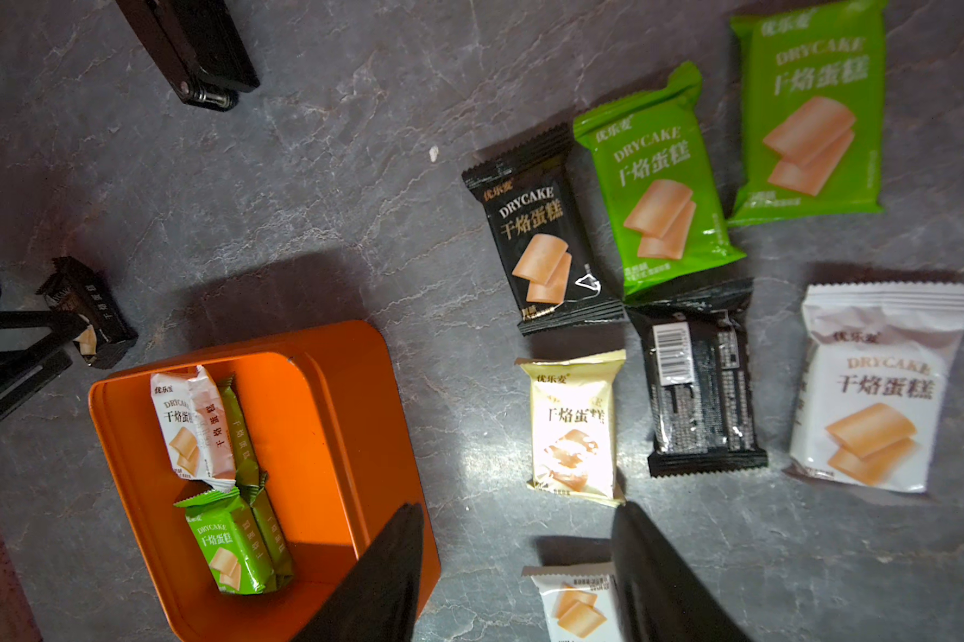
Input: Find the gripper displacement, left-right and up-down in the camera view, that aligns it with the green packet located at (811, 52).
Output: Right: 108 millimetres, then up: 110 millimetres.
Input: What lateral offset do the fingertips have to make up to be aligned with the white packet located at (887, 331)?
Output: Right: 148 millimetres.
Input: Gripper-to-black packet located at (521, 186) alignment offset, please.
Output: Right: 2 millimetres, then up: 63 millimetres.
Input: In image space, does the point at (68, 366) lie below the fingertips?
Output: No.
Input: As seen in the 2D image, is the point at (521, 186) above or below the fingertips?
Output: Above.
